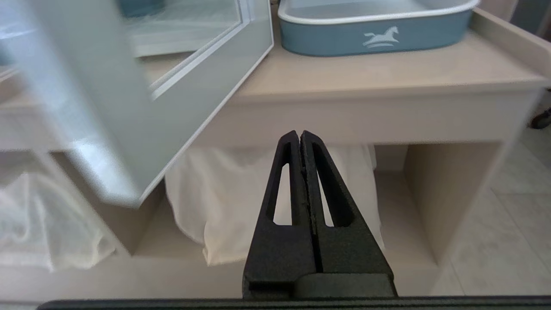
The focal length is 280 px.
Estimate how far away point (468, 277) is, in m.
1.04
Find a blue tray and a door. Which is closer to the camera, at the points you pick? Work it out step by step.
Blue tray: at (375, 26), depth ≈ 44.4 cm
Door: at (129, 112), depth ≈ 20.6 cm
Compare the depths: 20.6 < 44.4
Closer to the camera: door
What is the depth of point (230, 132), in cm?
45.9
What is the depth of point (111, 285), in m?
0.91
